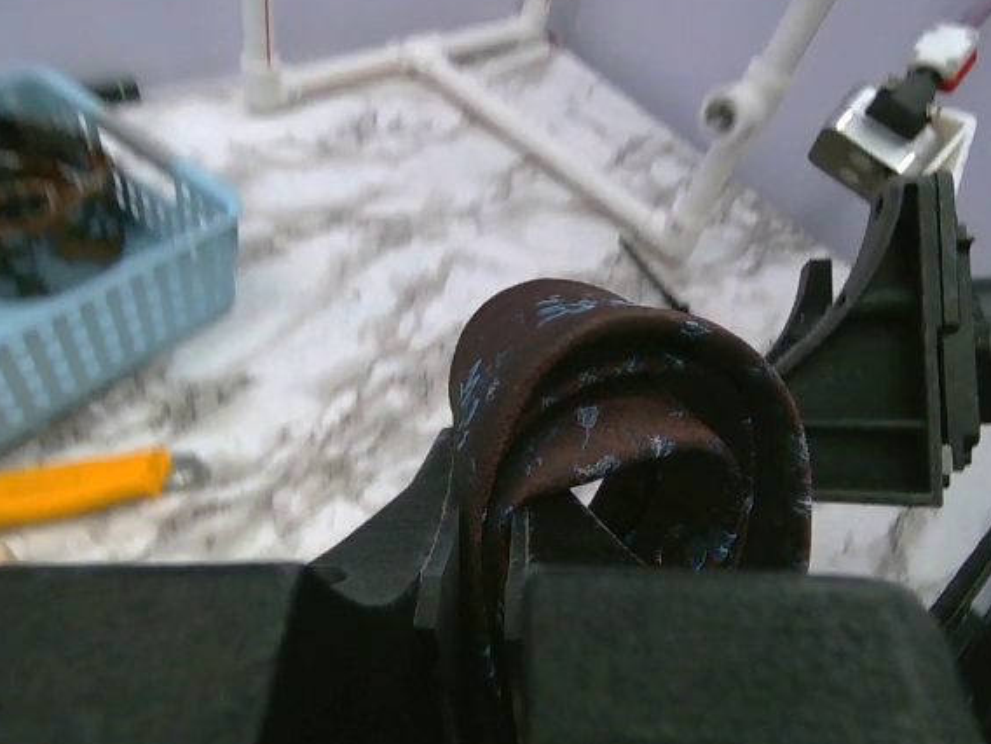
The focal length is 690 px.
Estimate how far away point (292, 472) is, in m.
0.41
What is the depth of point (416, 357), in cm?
48.6
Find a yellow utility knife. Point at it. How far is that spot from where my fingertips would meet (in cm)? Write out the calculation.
Where the fingertips would meet: at (499, 446), depth ≈ 14.9 cm
Yellow utility knife: at (39, 495), depth ≈ 34.2 cm
Ahead = object depth - fingertip depth = 34.2 - 14.9 = 19.3 cm
Right of the fingertips ≈ -24.2 cm
Down from the fingertips ≈ 5.0 cm
Total distance = √(ahead² + right² + down²) = √(19.3² + (-24.2)² + 5.0²) = 31.4 cm
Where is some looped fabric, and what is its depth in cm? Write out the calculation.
Pixel: (581, 385)
Edge pixels: (458, 501), (807, 447)
Apparent size = √((807 - 458)² + (501 - 447)²) = 353 px
Real size ≈ 5.7 cm
Depth = focal length · real size / apparent size = 690 · 5.7 / 353 = 11.1 cm
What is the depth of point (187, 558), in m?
0.36
